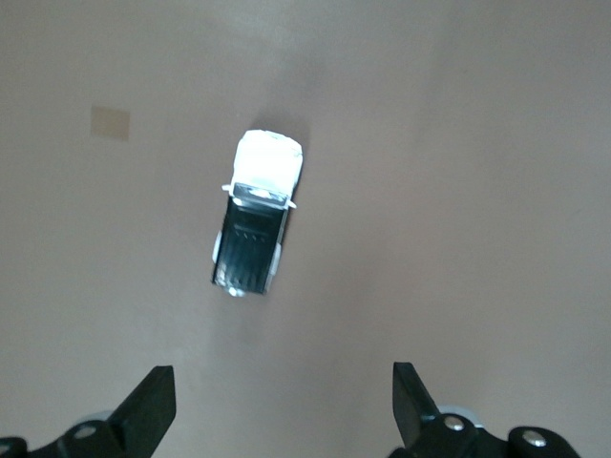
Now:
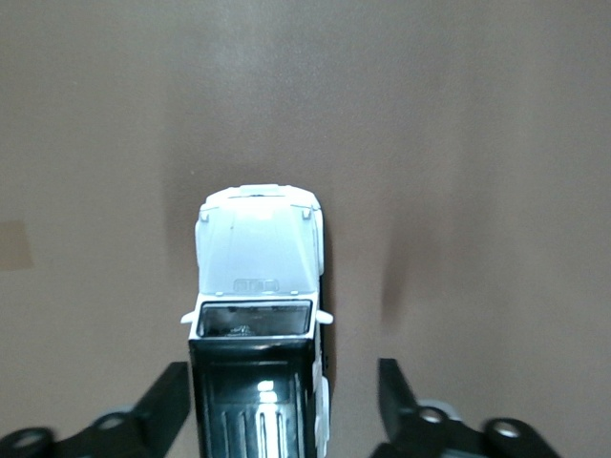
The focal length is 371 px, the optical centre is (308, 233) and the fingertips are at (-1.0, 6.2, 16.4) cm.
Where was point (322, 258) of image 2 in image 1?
[297, 179]
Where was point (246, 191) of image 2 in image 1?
[269, 134]
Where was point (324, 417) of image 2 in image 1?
[276, 260]
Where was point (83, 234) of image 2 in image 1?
[166, 131]
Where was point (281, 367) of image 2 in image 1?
[271, 216]
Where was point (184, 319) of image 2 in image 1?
[223, 187]
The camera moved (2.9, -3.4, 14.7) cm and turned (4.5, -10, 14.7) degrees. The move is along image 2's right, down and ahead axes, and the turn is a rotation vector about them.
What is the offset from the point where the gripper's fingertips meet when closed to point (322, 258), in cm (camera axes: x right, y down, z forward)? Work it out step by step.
Same point in image 1: (297, 179)
Lens distortion: small
With the camera's turn undone = (297, 179) rotated by (-4.5, 10, -14.7) degrees = (352, 204)
Shift in y = 204 − 258 = -54 px
Pixels from centre = 204 − 233 = -29 px
Depth = (focal length × move down − pixels from centre × move ahead) ÷ shift = (371 × (-3.4) − (-29) × 14.7) ÷ (-54) = (-1261.4 − (-426.3)) ÷ (-54) = -835.1 ÷ (-54) = 15.5 cm
Right of the camera = (x − centre x) × depth ÷ focal length = (322 − 308) × 15.5 ÷ 371 = 0.6 cm
Down from the camera = (y − centre y) × depth ÷ focal length = (258 − 233) × 15.5 ÷ 371 = 1.0 cm
Offset = (right, down, depth) − fingertips = (0.6, 1.0, 15.5) − (-1.0, 6.2, 16.4) = (1.6, -5.2, -0.9) cm
Between the fingers? no
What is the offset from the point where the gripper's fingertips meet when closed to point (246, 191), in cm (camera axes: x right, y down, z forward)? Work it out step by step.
Same point in image 1: (269, 134)
Lens distortion: small
With the camera's turn undone = (269, 134) rotated by (-4.5, 10, -14.7) degrees = (314, 170)
Shift in x = 314 − 246 = 68 px
Pixels from centre = 314 − 308 = 6 px
Depth = (focal length × move right − pixels from centre × move ahead) ÷ shift = (371 × 2.9 − 6 × 14.7) ÷ 68 = (1075.9 − 88.2) ÷ 68 = 987.7 ÷ 68 = 14.5 cm
Right of the camera = (x − centre x) × depth ÷ focal length = (246 − 308) × 14.5 ÷ 371 = -2.4 cm
Down from the camera = (y − centre y) × depth ÷ focal length = (191 − 233) × 14.5 ÷ 371 = -1.6 cm
Offset = (right, down, depth) − fingertips = (-2.4, -1.6, 14.5) − (-1.0, 6.2, 16.4) = (-1.4, -7.8, -1.9) cm
Between the fingers? no
